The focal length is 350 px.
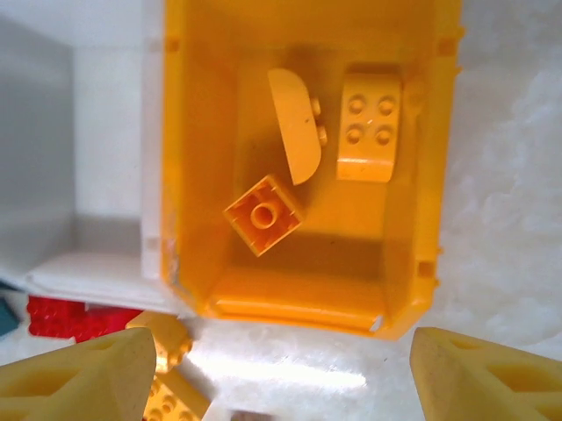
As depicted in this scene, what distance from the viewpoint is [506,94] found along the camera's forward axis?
0.651 ft

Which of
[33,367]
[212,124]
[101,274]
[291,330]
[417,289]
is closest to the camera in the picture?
[33,367]

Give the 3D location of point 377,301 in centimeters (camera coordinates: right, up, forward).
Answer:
(5.4, -4.9, 19.3)

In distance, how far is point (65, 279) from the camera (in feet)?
0.698

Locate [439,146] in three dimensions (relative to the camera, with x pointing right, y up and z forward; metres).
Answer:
(0.064, 0.027, 0.140)

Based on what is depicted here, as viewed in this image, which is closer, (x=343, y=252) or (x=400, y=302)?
(x=400, y=302)

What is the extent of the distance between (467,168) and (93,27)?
0.829 feet

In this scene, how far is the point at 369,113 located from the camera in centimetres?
19.1

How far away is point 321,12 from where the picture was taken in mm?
175

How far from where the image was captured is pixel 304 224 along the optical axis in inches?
8.88

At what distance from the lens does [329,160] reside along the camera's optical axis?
0.218 meters

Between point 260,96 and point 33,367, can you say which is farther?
point 260,96

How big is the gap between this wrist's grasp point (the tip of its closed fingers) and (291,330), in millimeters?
153

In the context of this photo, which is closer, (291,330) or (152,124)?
(152,124)

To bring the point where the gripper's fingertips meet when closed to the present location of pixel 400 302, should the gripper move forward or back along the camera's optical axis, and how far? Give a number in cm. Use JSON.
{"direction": "forward", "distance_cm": 6.6}

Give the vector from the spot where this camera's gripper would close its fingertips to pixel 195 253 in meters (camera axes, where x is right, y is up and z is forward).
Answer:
(-0.044, 0.015, 0.083)

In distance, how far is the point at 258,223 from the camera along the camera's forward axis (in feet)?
0.614

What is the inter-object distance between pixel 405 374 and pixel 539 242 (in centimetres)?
11.8

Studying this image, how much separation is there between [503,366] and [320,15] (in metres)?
0.174

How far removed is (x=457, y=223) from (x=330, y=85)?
0.380ft

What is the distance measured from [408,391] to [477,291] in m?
0.082

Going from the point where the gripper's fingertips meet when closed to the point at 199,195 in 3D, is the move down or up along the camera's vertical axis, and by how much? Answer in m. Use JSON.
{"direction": "up", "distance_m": 0.045}

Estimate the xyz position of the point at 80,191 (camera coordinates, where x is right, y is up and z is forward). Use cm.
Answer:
(-14.6, 1.7, 25.0)

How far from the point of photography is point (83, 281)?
8.31 inches

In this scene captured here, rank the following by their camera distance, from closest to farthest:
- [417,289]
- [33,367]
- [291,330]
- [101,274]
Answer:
1. [33,367]
2. [417,289]
3. [101,274]
4. [291,330]

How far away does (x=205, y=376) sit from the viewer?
0.255 m

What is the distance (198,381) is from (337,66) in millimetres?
241
